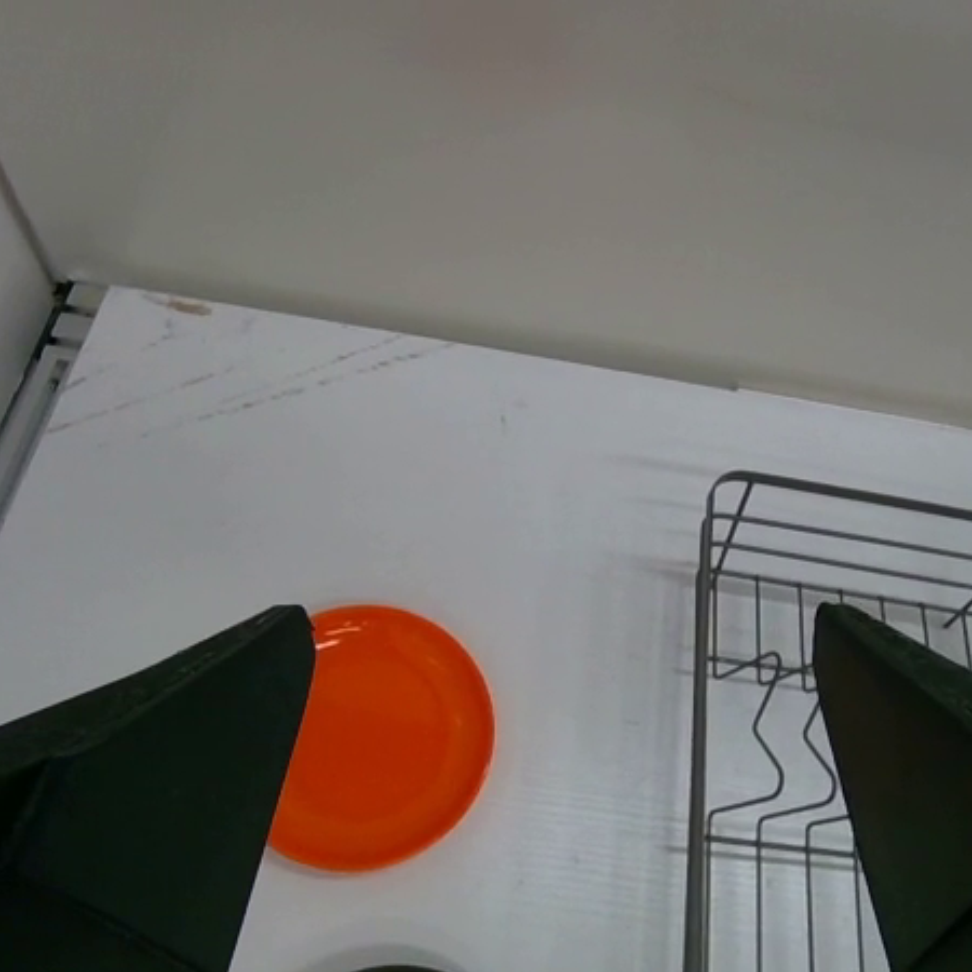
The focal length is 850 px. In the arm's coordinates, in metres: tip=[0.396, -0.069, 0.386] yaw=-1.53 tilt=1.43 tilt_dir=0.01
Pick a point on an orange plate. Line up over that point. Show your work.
Orange plate: pixel (392, 737)
Where the gripper would land: (448, 896)
Offset right in the image ≈ -0.041 m
Offset up in the image ≈ 0.086 m
Image right, in the arm's axes = (cos(yaw), sin(yaw)) = (cos(-1.53), sin(-1.53)) = (0.041, -0.999)
Image up, in the arm's axes = (-sin(yaw), cos(yaw)) = (0.999, 0.041)
Move = offset right × image right + offset up × image up = -0.041 × (0.041, -0.999) + 0.086 × (0.999, 0.041) = (0.084, 0.044) m
Goal = tip + move = (0.396, -0.069) + (0.084, 0.044) = (0.480, -0.025) m
Length of the move = √(0.084² + 0.044²) = 0.095 m
Lined up already (within 0.02 m)? 0.095 ≥ 0.02, so no
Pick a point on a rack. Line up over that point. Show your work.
Rack: pixel (696, 821)
Where the gripper would land: (448, 896)
Offset right in the image ≈ 0.136 m
Offset up in the image ≈ 0.040 m
Image right, in the arm's axes = (cos(yaw), sin(yaw)) = (cos(-1.53), sin(-1.53)) = (0.041, -0.999)
Image up, in the arm's axes = (-sin(yaw), cos(yaw)) = (0.999, 0.041)
Move = offset right × image right + offset up × image up = 0.136 × (0.041, -0.999) + 0.040 × (0.999, 0.041) = (0.046, -0.134) m
Goal = tip + move = (0.396, -0.069) + (0.046, -0.134) = (0.442, -0.203) m
Length of the move = √(0.046² + (-0.134)²) = 0.142 m
Lined up already (within 0.02 m)? 0.142 ≥ 0.02, so no
